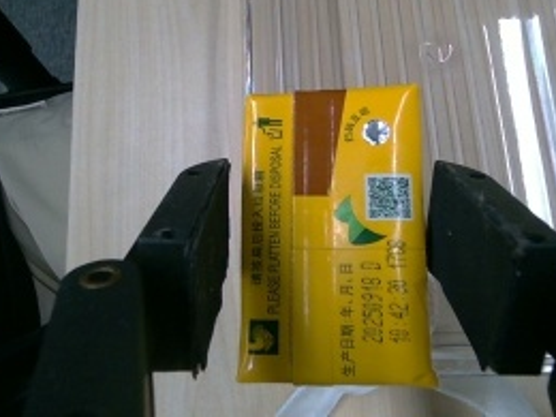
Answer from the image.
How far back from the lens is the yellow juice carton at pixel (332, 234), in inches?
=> 3.2 inches
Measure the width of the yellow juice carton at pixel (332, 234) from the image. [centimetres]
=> 3.3 centimetres
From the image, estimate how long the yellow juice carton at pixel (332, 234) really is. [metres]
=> 0.051 metres
